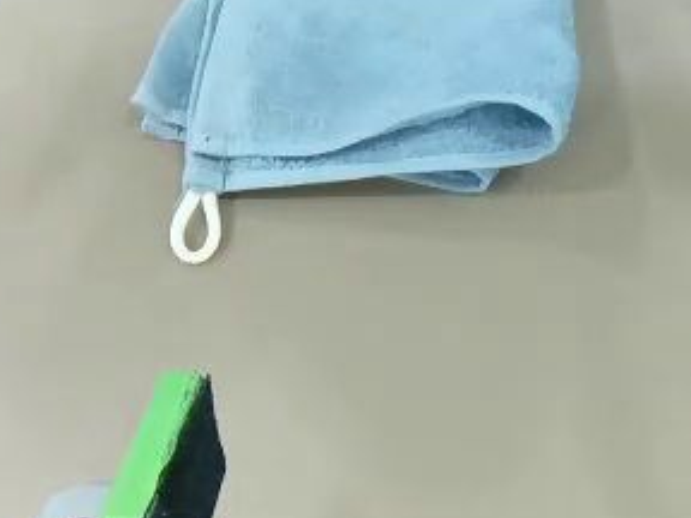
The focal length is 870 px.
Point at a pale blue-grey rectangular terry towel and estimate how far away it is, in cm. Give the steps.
Location: (361, 34)
Endpoints: (164, 32), (572, 32)
Apparent size = 572 - 164 = 408 px
True size: about 19.9 cm
Depth = focal length * true size / apparent size = 870 * 19.9 / 408 = 42.4 cm
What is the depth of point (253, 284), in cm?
34.8
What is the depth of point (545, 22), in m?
0.410
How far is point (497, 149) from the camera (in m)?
0.370
